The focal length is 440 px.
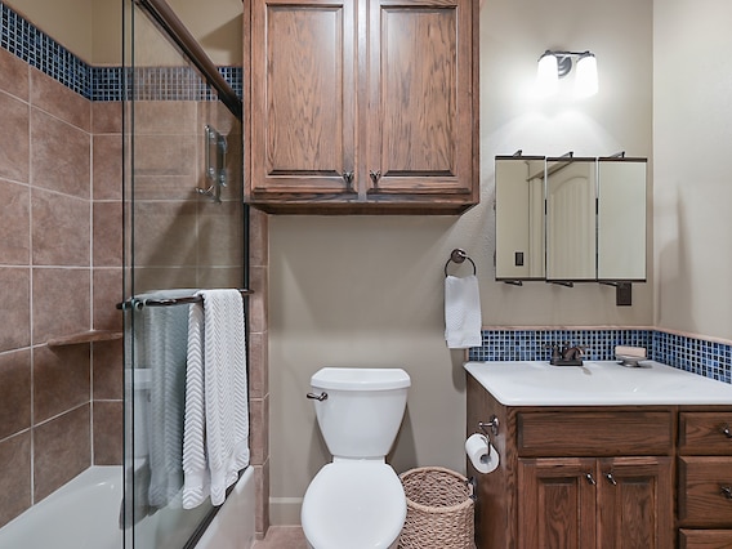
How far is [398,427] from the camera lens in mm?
1922

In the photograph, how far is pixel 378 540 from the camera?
54.5 inches

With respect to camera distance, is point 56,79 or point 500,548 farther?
point 56,79

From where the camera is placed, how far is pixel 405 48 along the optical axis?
173 centimetres

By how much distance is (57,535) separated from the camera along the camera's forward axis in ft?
5.56

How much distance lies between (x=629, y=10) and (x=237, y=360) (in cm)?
239

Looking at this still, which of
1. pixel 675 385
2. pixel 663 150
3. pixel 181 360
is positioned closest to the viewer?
pixel 181 360

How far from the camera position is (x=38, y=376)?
5.77 feet

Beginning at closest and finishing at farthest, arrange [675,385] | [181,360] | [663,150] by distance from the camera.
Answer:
[181,360]
[675,385]
[663,150]

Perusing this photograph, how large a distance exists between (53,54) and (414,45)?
1.47 m

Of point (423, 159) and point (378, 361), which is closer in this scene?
point (423, 159)

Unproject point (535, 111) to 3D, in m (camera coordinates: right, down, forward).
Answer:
(0.82, -0.78, 2.09)

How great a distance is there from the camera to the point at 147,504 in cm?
116

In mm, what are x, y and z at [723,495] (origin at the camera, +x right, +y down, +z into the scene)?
(1175, 726, 1409)

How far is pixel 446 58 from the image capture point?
173cm

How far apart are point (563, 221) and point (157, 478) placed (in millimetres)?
1837

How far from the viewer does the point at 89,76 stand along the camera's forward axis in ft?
6.66

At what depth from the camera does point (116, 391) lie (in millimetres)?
2049

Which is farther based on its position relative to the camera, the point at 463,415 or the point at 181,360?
the point at 463,415

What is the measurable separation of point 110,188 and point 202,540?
1530 millimetres

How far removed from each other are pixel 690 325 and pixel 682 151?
76 centimetres

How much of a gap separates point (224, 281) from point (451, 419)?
1.24 metres

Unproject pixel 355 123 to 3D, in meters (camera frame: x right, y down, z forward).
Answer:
(-0.04, -0.60, 1.73)
